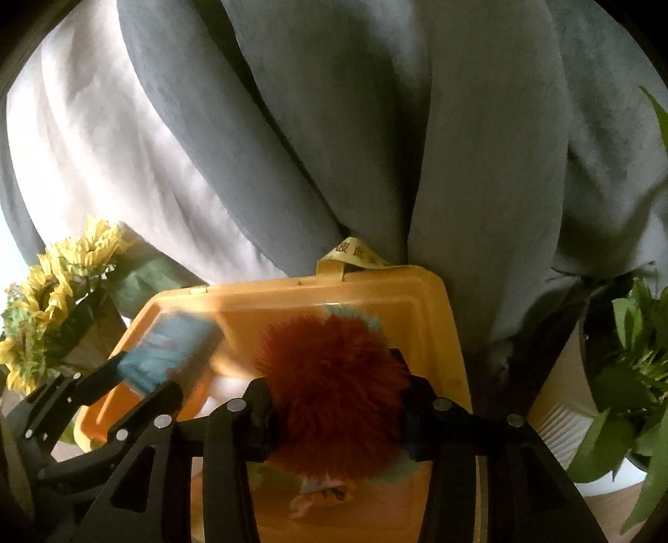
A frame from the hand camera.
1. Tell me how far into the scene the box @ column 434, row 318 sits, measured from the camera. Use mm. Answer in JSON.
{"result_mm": 149}
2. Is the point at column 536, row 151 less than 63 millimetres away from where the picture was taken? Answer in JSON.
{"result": false}
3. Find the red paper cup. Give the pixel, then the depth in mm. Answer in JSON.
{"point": null, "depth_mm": null}
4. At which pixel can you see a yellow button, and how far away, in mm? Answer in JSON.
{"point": null, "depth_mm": null}
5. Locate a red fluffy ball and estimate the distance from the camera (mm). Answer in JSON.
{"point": [334, 372], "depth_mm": 86}
